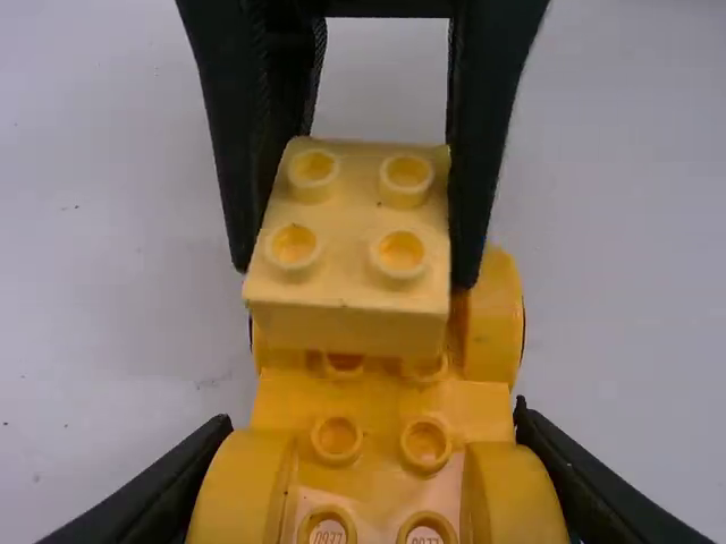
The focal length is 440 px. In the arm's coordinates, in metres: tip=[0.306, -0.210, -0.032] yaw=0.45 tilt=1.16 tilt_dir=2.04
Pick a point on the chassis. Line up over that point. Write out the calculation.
Chassis: at (381, 407)
Going straight down, the gripper lands at: (374, 436)
Error right in the picture: about 0.003 m
Error up in the picture: about 0.001 m
Picture right, in the arm's axes = (cos(yaw), sin(yaw)) = (cos(0.45), sin(0.45)) = (0.900, 0.435)
Picture up, in the arm's axes = (-sin(yaw), cos(yaw)) = (-0.435, 0.900)
Move = error right * picture right + error up * picture up = 0.003 * (0.900, 0.435) + 0.001 * (-0.435, 0.900) = (0.002, 0.002) m
New position = tip + move = (0.306, -0.210) + (0.002, 0.002) = (0.308, -0.208) m
Distance to move = sqrt(0.002^2 + 0.002^2) = 0.003 m
Lined up before the move (within 0.02 m)? 0.003 < 0.02, so yes
